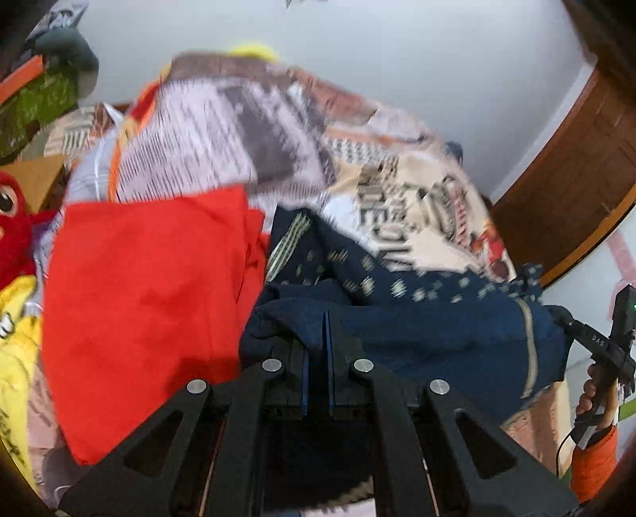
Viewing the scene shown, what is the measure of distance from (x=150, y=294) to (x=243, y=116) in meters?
0.240

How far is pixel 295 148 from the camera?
307 millimetres

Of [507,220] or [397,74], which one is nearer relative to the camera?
[397,74]

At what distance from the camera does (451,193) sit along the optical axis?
374mm

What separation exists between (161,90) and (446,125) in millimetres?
1495

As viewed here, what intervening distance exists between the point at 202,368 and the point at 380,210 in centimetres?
28.2

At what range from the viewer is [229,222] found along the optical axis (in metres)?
0.180

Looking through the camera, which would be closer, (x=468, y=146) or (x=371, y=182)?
(x=371, y=182)

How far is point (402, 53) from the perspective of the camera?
82.1cm

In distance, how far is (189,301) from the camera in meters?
0.161

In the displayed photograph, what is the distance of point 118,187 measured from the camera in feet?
0.657

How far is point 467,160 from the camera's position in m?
1.417

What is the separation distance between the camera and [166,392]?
124mm

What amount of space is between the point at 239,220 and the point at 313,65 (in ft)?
3.566

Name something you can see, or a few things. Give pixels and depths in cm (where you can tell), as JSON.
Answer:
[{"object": "red plush toy", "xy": [12, 230]}, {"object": "printed bedspread", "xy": [397, 167], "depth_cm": 36.6}, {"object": "orange sleeve", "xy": [594, 465]}, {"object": "red cloth", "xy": [151, 310], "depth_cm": 14.7}, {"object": "navy garment", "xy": [417, 330]}]

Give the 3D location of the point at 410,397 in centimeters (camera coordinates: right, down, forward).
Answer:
(2.9, 4.5, 6.4)

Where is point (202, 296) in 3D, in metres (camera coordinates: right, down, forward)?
(-0.084, 0.029, 0.161)
